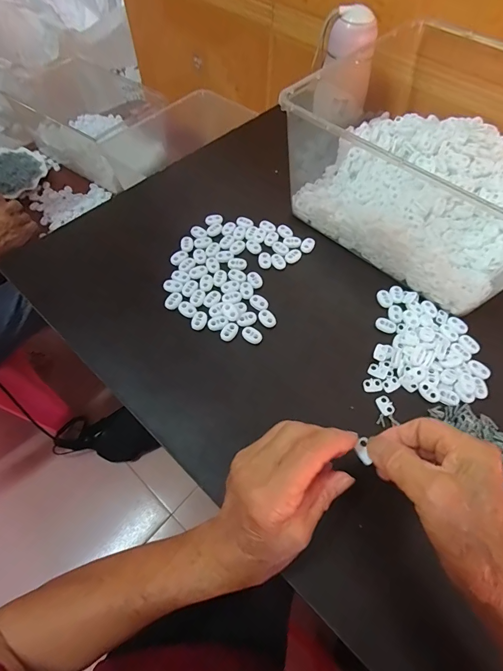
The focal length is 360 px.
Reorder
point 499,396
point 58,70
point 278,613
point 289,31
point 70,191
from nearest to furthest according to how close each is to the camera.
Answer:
1. point 499,396
2. point 278,613
3. point 289,31
4. point 70,191
5. point 58,70

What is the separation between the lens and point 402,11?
1.628ft

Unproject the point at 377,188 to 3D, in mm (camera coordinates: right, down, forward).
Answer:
(161, -188, 454)

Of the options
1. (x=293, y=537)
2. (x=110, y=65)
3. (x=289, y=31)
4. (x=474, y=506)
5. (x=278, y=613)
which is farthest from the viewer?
(x=110, y=65)

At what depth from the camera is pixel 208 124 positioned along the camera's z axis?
33.52 inches

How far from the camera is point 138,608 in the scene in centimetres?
25.1

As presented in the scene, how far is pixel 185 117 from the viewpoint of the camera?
0.809 m

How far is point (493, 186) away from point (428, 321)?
0.188 meters

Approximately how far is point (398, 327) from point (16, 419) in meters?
1.373

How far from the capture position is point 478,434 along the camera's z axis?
1.090ft

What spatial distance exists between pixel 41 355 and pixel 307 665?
1.112 m

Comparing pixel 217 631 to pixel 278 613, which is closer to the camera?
pixel 217 631

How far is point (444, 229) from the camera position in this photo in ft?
1.381

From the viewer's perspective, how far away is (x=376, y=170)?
46.4cm

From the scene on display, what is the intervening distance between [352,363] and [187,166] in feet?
1.269

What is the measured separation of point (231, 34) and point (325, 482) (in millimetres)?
857

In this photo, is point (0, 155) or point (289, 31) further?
point (0, 155)

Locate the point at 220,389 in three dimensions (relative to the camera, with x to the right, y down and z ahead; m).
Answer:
(-0.030, 0.054, 0.353)

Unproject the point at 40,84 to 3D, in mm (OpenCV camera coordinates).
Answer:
(-581, -692, 979)

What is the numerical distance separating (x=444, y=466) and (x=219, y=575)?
163mm

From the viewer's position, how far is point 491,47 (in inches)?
17.79

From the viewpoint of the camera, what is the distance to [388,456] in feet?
0.806

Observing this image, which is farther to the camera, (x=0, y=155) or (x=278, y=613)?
(x=0, y=155)
